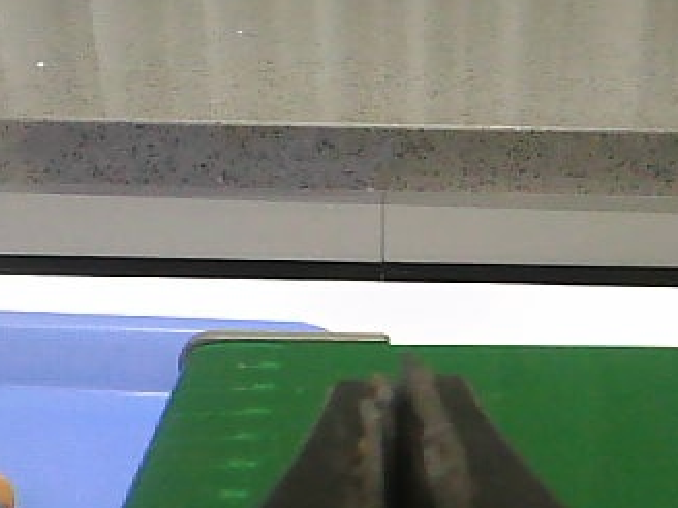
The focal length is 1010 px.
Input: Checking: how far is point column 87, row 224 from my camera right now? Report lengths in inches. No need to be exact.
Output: 24
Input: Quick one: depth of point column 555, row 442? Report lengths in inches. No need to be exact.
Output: 13
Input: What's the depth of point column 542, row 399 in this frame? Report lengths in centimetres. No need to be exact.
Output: 35
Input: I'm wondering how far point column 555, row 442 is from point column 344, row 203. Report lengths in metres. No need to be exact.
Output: 0.27
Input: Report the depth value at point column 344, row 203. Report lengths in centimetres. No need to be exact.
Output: 57
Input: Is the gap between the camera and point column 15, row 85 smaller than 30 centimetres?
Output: no
